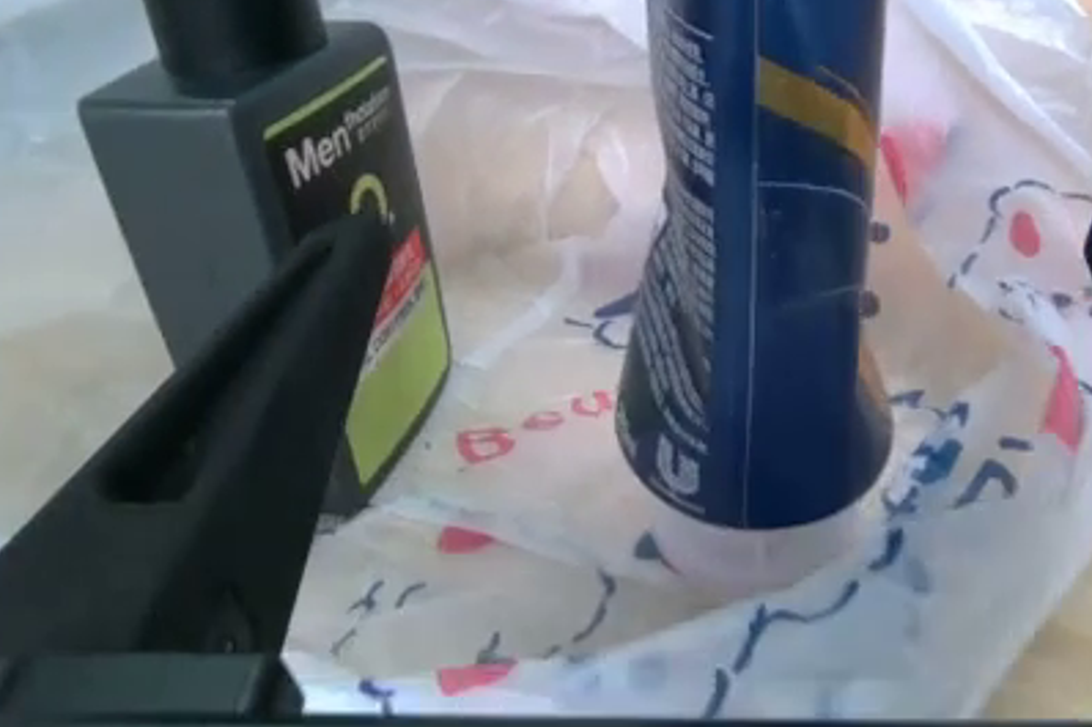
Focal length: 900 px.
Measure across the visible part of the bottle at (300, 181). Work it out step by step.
Real span ≈ 6.4 cm
Opposite edges: (116, 218), (412, 160)
Apparent span = √((412 - 116)² + (218 - 160)²) = 302 px
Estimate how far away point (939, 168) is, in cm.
24.0
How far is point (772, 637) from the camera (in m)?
0.132
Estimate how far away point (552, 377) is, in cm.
25.5
